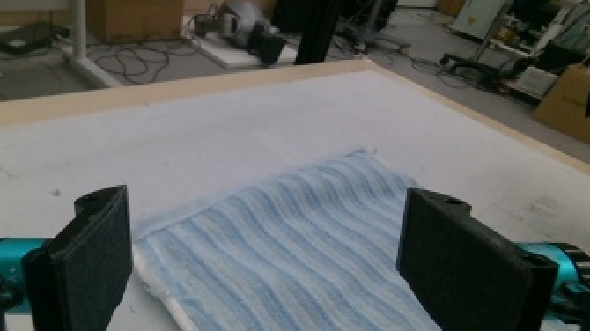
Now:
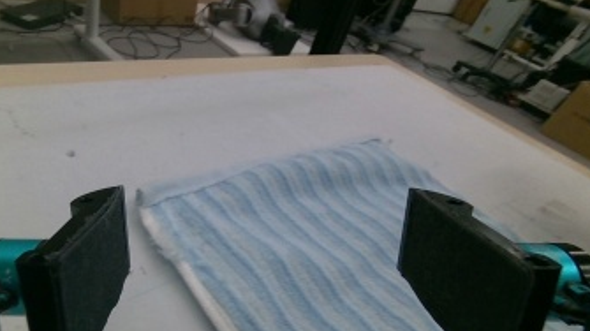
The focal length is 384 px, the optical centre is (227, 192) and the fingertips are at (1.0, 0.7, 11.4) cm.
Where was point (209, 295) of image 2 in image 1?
[198, 330]
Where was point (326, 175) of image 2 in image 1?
[311, 193]
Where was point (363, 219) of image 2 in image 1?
[351, 235]
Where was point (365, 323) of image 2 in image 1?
out of view
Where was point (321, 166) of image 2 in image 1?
[306, 184]
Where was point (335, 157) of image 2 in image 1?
[320, 173]
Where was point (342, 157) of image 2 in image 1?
[327, 173]
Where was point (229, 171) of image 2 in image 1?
[214, 198]
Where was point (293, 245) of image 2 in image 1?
[280, 270]
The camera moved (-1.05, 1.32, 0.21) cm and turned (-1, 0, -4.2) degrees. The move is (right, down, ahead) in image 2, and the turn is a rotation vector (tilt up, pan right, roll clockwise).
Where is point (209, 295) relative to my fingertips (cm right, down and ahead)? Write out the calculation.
Same point in image 1: (198, 330)
Lens distortion: small
Without the rotation = (198, 330) rotated by (1, 0, 4.2) degrees = (188, 320)
Disparity in y = 320 - 295 = 25 px
Pixels from centre = 320 - 192 = 128 px
Depth = (focal length * move down - pixels from centre * move ahead) / disparity = (384 * 1.32 - 128 * 0.21) / 25 = (506.88 - 26.88) / 25 = 480 / 25 = 19.2 cm
Right of the camera = (x - centre x) * depth / focal length = (209 - 227) * 19.2 / 384 = -0.9 cm
Down from the camera = (y - centre y) * depth / focal length = (295 - 192) * 19.2 / 384 = 5.1 cm
From the fingertips = (right, down, depth) - fingertips = (-0.9, 5.1, 19.2) - (1.0, 0.7, 11.4) = (-1.9, 4.4, 7.8) cm
Would the fingertips close on that exact spot? no
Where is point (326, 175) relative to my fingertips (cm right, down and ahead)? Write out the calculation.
Same point in image 1: (311, 193)
Lens distortion: small
Without the rotation = (311, 193) rotated by (1, 0, 4.2) degrees = (311, 192)
Disparity in y = 192 - 175 = 17 px
Pixels from centre = 192 - 192 = 0 px
Depth = (focal length * move down - pixels from centre * move ahead) / disparity = (384 * 1.32 - 0 * 0.21) / 17 = (506.88 - 0) / 17 = 506.88 / 17 = 29.8 cm
Right of the camera = (x - centre x) * depth / focal length = (326 - 227) * 29.8 / 384 = 7.7 cm
Down from the camera = (y - centre y) * depth / focal length = (175 - 192) * 29.8 / 384 = -1.3 cm
From the fingertips = (right, down, depth) - fingertips = (7.7, -1.3, 29.8) - (1.0, 0.7, 11.4) = (6.7, -2.0, 18.4) cm
Would the fingertips close on that exact spot? no
